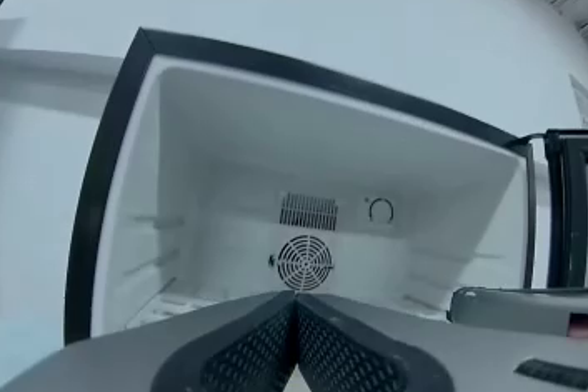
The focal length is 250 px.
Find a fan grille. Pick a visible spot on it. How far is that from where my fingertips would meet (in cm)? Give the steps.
Where the fingertips would meet: at (318, 279), depth ≈ 11.0 cm
Fan grille: at (303, 262), depth ≈ 34.9 cm
Ahead = object depth - fingertip depth = 34.9 - 11.0 = 23.9 cm
Right of the fingertips ≈ -0.4 cm
Down from the fingertips ≈ 9.0 cm
Straight-line distance = √(ahead² + right² + down²) = √(23.9² + (-0.4)² + 9.0²) = 25.5 cm
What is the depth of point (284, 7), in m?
0.73
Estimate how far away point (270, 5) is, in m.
0.72
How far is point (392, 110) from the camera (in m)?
0.19
